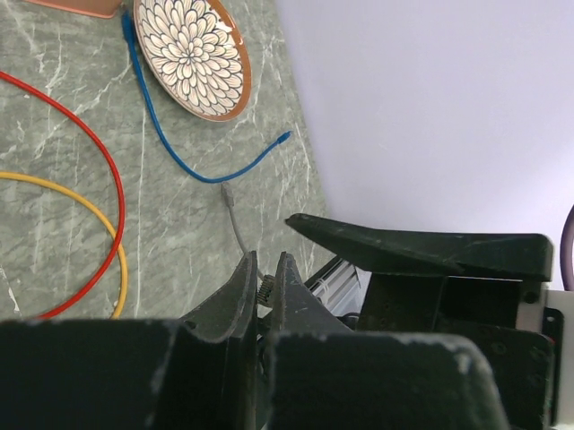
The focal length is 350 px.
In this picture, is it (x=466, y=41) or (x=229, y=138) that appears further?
(x=466, y=41)

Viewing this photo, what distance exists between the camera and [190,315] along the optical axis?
8.1 centimetres

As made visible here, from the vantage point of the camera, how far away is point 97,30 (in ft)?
1.324

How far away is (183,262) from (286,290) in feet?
1.282

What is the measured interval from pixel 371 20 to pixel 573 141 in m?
0.414

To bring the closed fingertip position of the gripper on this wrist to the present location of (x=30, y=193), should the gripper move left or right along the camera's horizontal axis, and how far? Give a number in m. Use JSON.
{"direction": "left", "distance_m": 0.237}

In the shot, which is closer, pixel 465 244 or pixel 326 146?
pixel 465 244

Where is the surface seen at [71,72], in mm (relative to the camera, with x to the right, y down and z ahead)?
(-231, -157, 374)

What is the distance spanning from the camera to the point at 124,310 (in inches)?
15.34

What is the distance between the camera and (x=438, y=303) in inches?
7.34

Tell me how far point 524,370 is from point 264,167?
0.526m

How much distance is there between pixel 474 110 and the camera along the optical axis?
0.631m

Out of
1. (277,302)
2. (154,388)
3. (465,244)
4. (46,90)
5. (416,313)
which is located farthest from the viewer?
(46,90)

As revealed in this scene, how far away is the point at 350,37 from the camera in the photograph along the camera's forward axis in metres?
0.709

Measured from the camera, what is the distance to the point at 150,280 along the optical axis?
1.380 feet

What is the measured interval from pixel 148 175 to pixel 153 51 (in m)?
0.164

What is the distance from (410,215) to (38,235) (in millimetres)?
657

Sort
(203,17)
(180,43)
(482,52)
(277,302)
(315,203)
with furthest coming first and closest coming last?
(315,203) → (482,52) → (203,17) → (180,43) → (277,302)

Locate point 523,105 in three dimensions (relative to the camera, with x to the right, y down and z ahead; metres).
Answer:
(0.404, -0.191, 0.590)

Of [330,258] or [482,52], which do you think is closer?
[482,52]

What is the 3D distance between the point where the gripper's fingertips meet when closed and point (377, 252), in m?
0.061

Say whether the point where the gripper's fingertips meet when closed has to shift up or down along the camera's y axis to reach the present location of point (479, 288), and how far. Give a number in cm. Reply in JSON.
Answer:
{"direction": "down", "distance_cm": 2.0}

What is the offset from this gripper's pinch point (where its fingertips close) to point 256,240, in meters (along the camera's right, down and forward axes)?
(-0.042, 0.021, 0.440)

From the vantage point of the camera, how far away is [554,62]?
21.77 inches

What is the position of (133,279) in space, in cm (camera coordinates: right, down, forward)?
(-17.6, 7.1, 40.3)

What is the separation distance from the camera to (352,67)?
2.378 feet

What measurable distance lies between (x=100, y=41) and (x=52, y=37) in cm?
5.2
